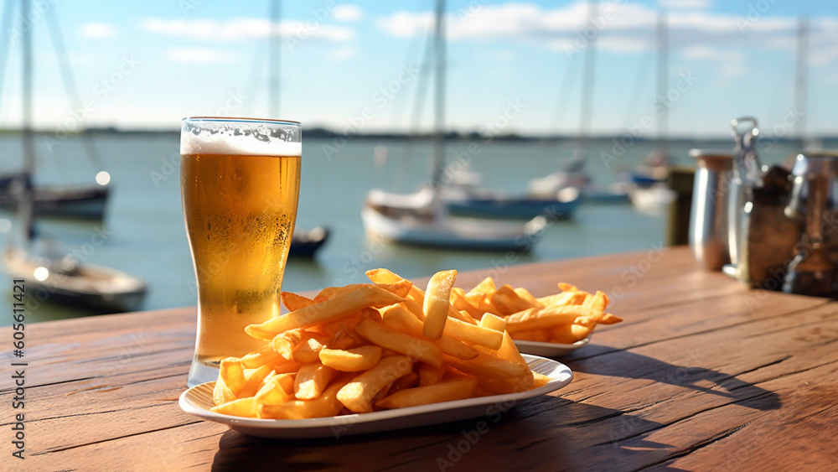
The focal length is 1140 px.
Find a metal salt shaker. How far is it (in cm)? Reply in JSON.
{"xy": [711, 208], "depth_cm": 143.3}
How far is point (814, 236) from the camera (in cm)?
126.5
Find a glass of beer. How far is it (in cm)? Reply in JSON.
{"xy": [238, 225], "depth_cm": 80.6}
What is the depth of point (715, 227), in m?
1.44
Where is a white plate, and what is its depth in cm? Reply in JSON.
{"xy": [377, 418], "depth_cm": 68.1}
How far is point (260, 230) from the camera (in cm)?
81.2
